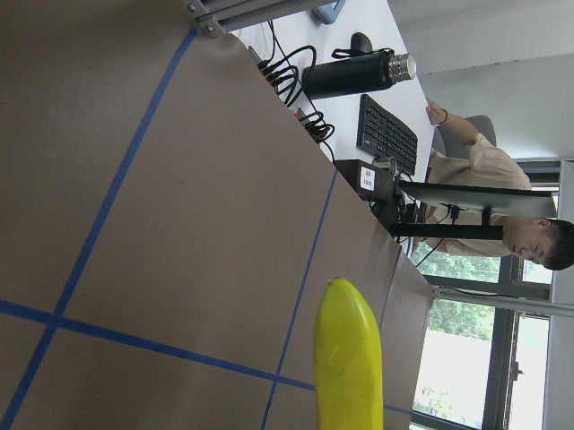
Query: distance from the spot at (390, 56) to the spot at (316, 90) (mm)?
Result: About 166 mm apart.
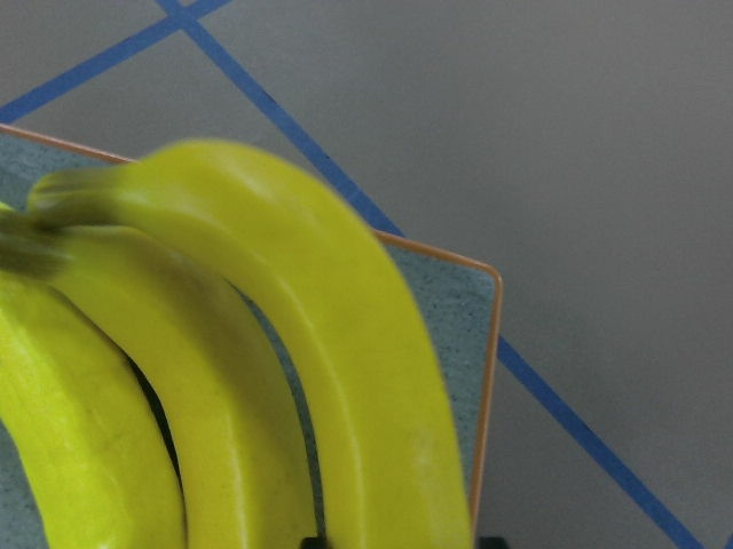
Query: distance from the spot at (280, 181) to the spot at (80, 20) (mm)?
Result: About 231 mm apart.
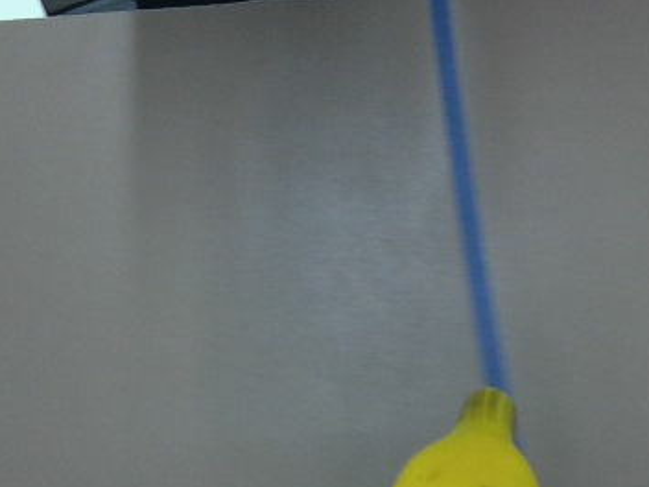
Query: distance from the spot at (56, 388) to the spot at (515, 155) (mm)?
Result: About 245 mm apart.
